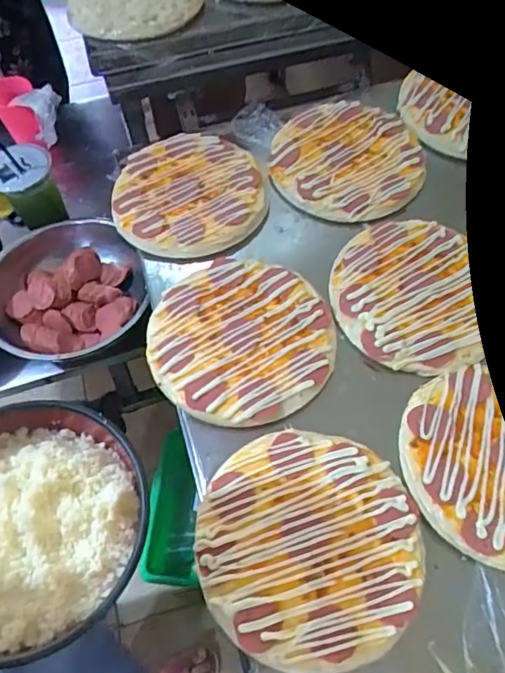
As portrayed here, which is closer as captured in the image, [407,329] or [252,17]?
[407,329]

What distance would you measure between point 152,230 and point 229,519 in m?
0.355

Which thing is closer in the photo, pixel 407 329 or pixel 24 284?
pixel 407 329

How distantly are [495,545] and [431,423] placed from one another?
0.389 feet

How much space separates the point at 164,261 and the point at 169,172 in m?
0.131

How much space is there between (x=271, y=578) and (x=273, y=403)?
0.527 ft

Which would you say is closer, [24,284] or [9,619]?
[9,619]

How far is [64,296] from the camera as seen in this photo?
2.522 ft

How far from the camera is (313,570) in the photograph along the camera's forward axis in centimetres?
45.6

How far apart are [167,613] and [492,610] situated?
0.806 m

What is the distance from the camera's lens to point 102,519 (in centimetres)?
31.2

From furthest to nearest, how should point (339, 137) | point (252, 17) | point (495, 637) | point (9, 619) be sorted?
point (252, 17), point (339, 137), point (495, 637), point (9, 619)

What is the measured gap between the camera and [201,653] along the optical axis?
1029mm

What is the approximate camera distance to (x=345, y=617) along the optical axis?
1.430ft

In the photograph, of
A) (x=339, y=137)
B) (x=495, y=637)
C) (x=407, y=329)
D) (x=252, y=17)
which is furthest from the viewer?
(x=252, y=17)

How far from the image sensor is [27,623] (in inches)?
11.19

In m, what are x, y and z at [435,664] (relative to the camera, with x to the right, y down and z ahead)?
(0.152, 0.272, 0.436)

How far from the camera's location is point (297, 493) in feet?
1.595

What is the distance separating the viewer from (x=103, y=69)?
0.777 m

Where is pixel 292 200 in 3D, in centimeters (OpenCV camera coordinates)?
(5.0, -17.3, 66.9)

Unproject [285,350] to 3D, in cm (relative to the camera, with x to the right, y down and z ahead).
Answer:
(3.5, 1.5, 55.9)

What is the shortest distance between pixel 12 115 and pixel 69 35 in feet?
3.667

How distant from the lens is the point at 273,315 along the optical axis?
58.4cm
